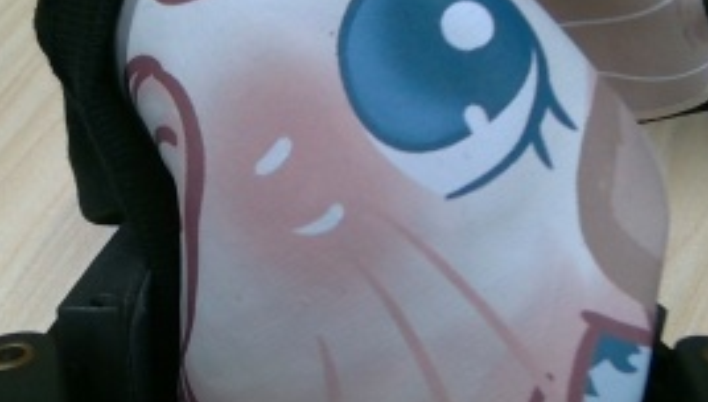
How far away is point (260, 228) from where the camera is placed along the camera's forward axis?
0.180 feet

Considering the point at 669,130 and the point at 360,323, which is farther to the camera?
the point at 669,130

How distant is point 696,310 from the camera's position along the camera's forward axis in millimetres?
173

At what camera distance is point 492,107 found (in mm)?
56

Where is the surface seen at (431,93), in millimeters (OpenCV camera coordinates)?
(7, -10, 55)

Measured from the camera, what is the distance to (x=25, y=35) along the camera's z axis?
7.77 inches

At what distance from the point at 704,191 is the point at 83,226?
192 millimetres

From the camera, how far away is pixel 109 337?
6.8cm

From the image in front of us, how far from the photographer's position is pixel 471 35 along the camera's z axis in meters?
0.056

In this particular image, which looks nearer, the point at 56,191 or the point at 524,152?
the point at 524,152

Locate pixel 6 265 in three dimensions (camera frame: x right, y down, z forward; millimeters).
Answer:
(-106, 20, 162)

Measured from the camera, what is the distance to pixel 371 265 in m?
0.054

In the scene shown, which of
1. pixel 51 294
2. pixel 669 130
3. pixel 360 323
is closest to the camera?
pixel 360 323

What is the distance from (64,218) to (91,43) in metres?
0.125

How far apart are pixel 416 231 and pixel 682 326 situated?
14.8cm

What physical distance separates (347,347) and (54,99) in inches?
6.87

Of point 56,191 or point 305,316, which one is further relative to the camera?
point 56,191

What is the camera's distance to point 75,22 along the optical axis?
0.064 metres

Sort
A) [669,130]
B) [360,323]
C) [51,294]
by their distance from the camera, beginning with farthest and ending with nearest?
[669,130]
[51,294]
[360,323]

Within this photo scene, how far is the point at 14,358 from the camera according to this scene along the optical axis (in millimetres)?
65

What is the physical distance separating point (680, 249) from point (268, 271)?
164mm

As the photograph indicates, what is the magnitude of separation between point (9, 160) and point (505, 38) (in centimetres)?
17.5

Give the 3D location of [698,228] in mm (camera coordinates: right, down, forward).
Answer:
(102, 9, 184)
